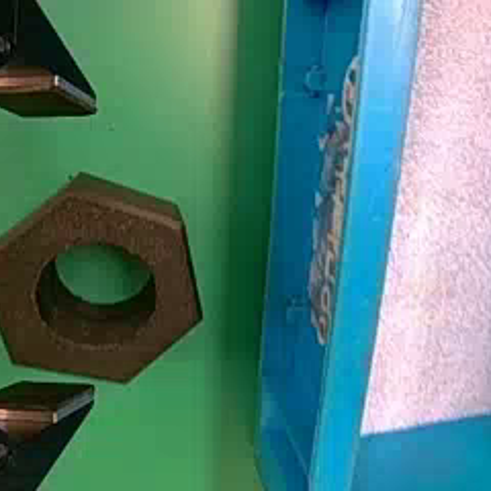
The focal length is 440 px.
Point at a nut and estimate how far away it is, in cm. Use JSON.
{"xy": [70, 334], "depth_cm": 20.6}
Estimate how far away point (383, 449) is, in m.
0.309
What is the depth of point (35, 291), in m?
0.190
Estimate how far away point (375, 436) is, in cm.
31.9
